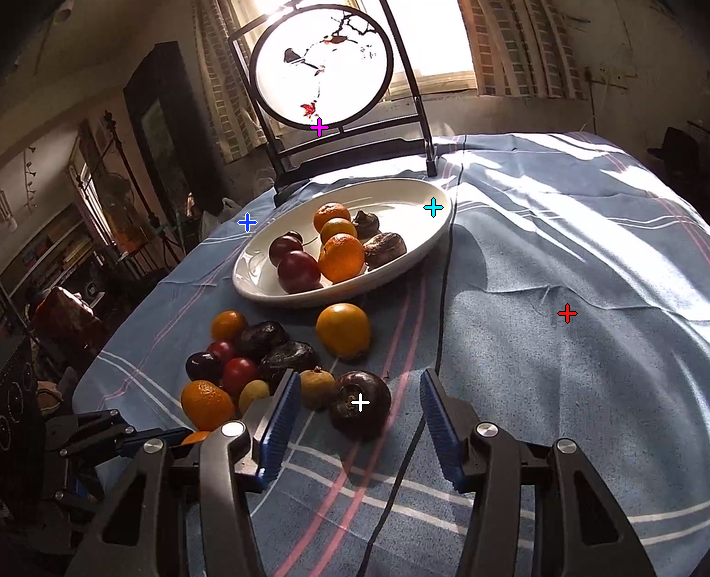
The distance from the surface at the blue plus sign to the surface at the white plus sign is 20.4 inches.
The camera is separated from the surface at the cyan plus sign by 11.9 inches.
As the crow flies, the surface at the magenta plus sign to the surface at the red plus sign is 22.3 inches.
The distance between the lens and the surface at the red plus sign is 5.9 inches.
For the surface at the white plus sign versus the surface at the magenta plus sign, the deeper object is the surface at the magenta plus sign.
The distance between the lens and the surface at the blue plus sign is 21.9 inches.
